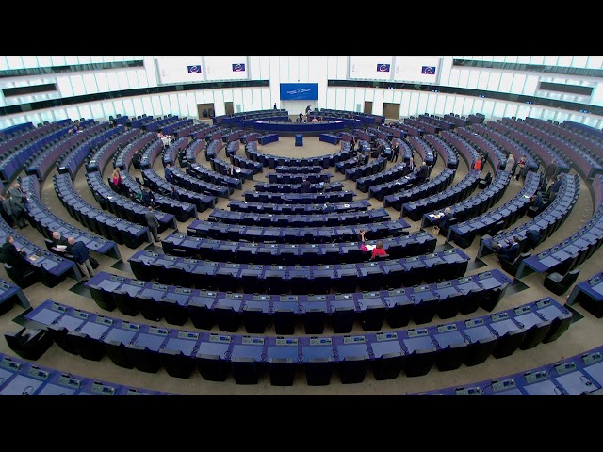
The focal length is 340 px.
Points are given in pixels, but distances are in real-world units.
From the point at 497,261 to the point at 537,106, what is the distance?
25.6 metres

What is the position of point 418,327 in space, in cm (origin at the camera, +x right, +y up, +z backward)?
(359, -310, -1034)

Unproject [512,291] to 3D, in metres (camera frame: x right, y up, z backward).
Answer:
(7.34, -2.28, -11.77)

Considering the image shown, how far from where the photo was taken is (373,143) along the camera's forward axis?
28766 mm

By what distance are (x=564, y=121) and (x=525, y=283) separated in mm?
24321

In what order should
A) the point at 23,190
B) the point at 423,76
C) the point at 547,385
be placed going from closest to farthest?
the point at 547,385
the point at 23,190
the point at 423,76

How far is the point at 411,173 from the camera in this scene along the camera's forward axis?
21.7 meters

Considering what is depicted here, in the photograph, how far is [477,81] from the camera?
34.5 m

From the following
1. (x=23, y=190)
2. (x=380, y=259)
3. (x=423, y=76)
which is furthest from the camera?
(x=423, y=76)

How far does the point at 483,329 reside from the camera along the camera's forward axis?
8.82 m

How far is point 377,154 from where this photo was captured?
87.4 ft

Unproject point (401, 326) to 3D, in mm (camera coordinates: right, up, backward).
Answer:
(3058, -3058, -10281)

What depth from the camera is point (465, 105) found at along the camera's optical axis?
36.2 m

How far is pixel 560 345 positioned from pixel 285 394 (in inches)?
311

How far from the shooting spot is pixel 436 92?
3709cm

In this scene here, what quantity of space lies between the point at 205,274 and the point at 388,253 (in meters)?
6.65

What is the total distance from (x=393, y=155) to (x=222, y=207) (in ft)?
47.4

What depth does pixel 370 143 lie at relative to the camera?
29031 millimetres

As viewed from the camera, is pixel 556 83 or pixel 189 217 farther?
pixel 556 83

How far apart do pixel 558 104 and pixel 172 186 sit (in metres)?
32.6

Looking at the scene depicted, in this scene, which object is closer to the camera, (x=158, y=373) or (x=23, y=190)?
(x=158, y=373)

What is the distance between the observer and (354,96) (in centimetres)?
4091

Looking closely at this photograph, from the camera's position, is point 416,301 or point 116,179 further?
point 116,179
